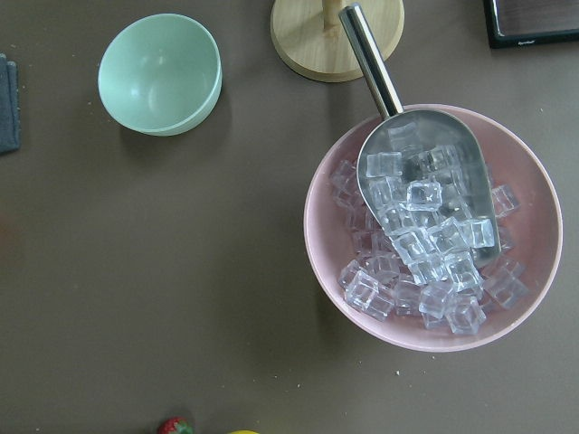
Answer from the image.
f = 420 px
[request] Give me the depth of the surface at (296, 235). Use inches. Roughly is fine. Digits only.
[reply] 18
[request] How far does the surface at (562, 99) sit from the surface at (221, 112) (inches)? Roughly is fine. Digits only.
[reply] 14
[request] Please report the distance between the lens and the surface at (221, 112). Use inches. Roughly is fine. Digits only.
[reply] 19
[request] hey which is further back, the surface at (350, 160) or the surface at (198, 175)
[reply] surface at (198, 175)
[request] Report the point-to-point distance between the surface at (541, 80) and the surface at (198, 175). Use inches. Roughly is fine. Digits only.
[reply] 15
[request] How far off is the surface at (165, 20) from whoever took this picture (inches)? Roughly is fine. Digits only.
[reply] 18
